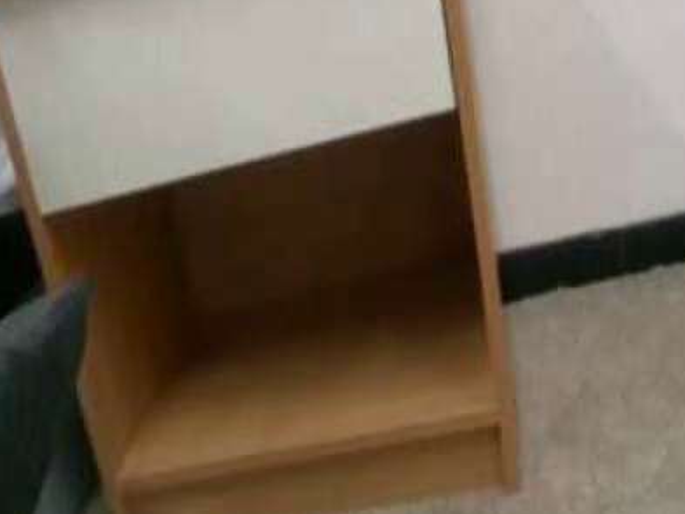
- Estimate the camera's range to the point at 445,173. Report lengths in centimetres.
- Around 101.3 centimetres
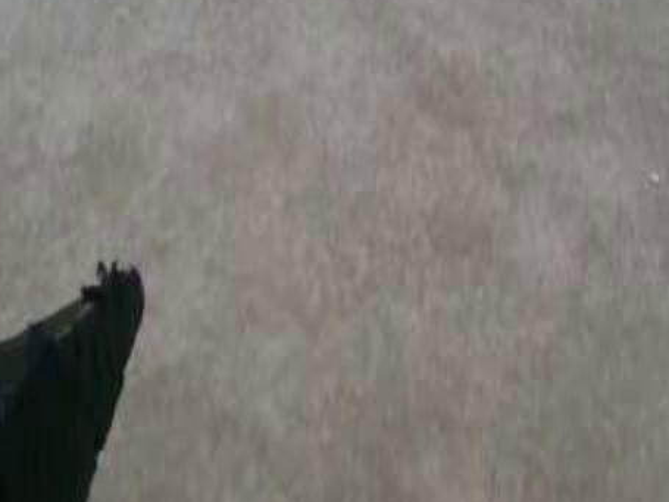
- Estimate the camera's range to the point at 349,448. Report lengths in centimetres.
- Around 34.7 centimetres
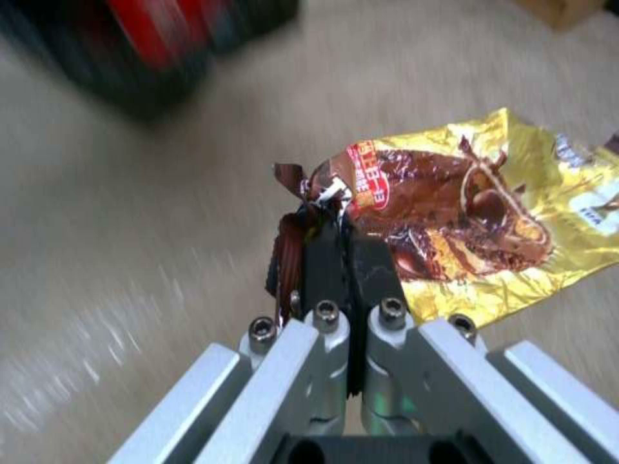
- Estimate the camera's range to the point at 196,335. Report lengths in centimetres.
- Around 34.2 centimetres
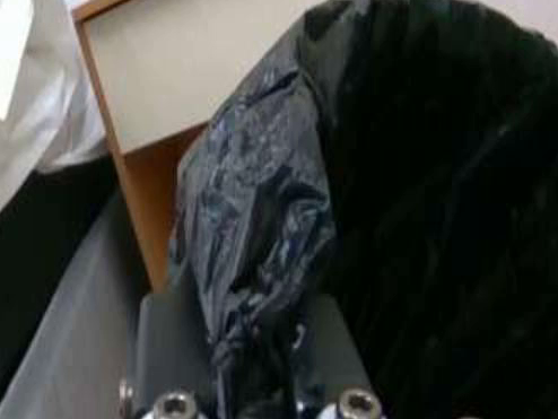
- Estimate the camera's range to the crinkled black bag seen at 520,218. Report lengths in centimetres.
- Around 21.8 centimetres
